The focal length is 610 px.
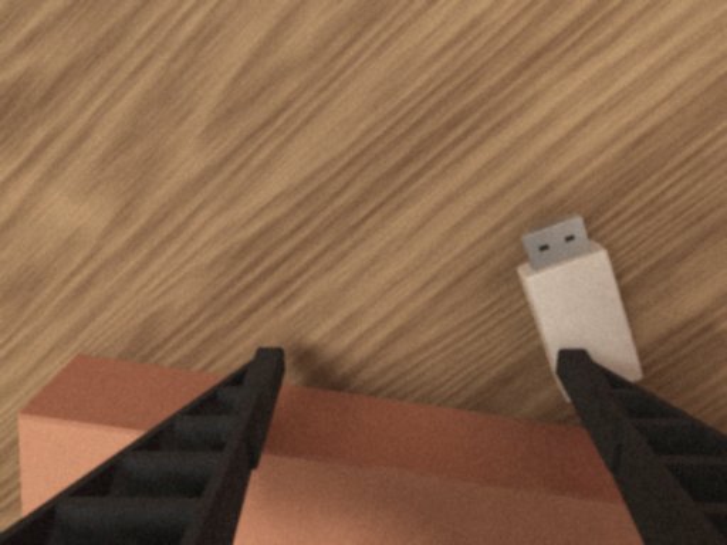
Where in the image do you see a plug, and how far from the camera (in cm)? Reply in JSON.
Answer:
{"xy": [577, 297], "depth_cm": 14.3}

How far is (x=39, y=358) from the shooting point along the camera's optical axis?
162 mm

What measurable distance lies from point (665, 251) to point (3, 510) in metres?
0.198

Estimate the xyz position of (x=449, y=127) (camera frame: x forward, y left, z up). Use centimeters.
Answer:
(14.0, -2.0, 3.4)

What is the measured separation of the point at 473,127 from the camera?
0.458 ft

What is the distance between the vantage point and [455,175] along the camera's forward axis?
143 mm

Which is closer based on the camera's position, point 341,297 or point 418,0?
point 418,0

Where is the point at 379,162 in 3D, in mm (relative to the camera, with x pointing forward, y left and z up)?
(143, -4, 26)

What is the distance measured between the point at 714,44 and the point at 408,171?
7.2cm

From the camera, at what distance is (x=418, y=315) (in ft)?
0.511

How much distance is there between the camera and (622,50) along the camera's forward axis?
13.4 cm

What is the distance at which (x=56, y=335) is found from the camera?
0.159m

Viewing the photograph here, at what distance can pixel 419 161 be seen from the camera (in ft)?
0.468

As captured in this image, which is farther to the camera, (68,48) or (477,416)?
(477,416)

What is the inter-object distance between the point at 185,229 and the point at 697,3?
0.414ft

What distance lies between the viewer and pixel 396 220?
147mm

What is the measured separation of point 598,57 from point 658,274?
0.055 metres
